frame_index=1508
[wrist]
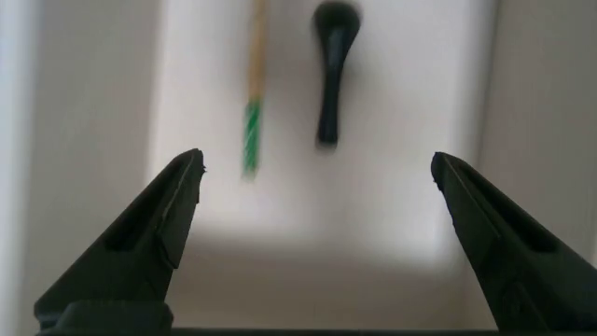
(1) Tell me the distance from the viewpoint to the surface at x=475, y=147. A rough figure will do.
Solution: 0.28 m.
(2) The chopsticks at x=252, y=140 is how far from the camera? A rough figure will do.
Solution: 0.31 m.
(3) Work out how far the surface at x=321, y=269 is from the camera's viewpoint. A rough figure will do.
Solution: 0.31 m.
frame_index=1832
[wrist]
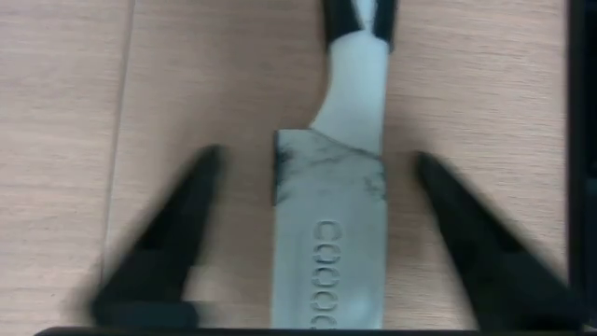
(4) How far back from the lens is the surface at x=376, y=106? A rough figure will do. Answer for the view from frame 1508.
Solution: 0.30 m.
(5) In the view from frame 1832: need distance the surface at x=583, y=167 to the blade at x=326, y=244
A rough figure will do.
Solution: 0.12 m.
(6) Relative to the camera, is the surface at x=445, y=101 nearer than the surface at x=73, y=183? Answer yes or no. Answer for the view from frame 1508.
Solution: No.
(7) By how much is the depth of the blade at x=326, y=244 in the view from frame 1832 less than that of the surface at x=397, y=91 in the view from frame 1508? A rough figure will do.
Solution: 0.18 m.
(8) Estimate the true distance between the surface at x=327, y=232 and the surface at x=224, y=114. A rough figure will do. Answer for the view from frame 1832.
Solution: 0.07 m.
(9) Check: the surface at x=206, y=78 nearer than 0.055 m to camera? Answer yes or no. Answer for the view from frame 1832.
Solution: No.
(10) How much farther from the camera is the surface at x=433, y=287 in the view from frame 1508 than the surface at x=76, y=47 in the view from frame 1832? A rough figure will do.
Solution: 0.16 m.
